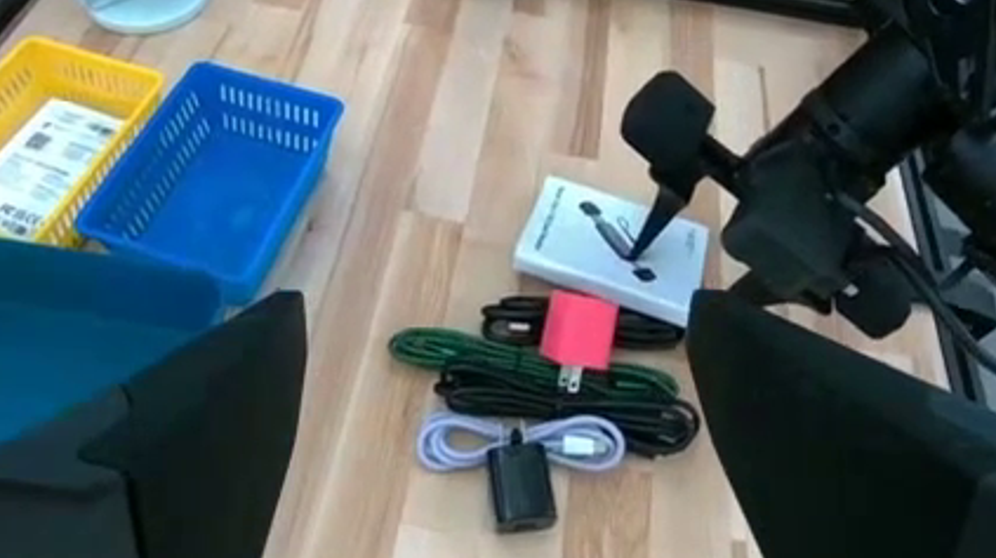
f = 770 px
(1) Relative to the hand, does the small black plug-in charger block fall on the left or right?
Solution: Right
(2) what is distance of the small black plug-in charger block to the camera
(Unit: millimetres)
Solution: 400 mm
(3) In the gripper's camera frame: up or down to point at the small black plug-in charger block?
Solution: Down
